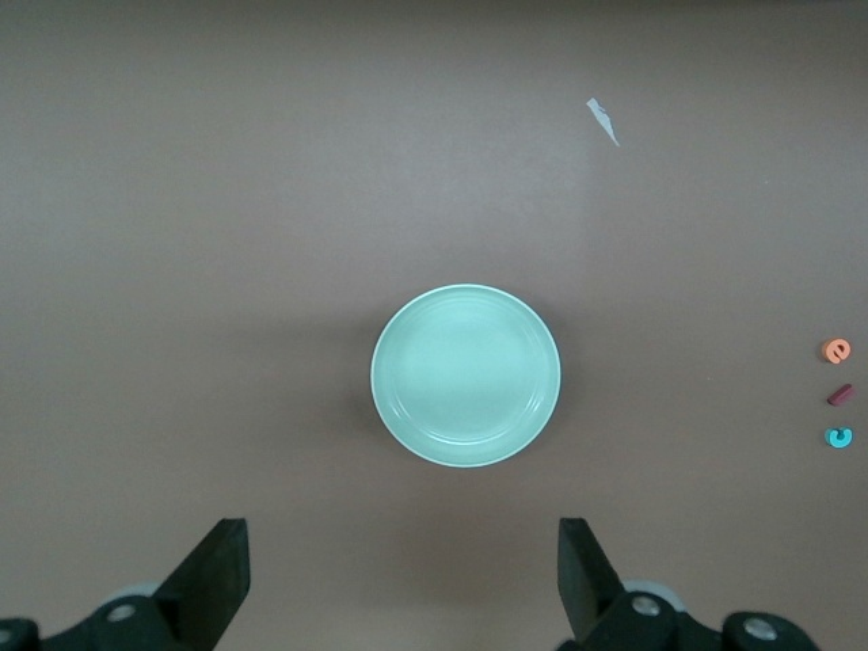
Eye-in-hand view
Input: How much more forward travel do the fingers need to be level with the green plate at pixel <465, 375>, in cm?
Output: 40.4
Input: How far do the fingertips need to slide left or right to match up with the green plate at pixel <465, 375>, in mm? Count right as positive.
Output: 39
